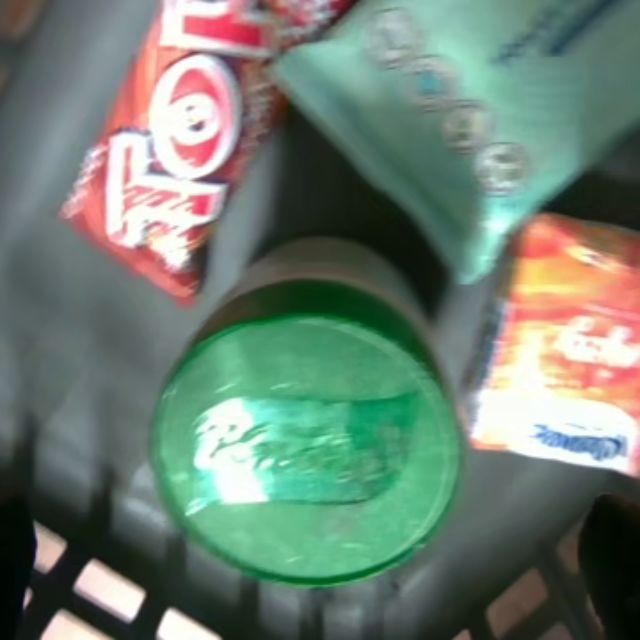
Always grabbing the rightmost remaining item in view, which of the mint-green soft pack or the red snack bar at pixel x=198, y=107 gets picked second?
The red snack bar
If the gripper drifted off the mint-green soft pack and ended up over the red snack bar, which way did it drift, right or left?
Left
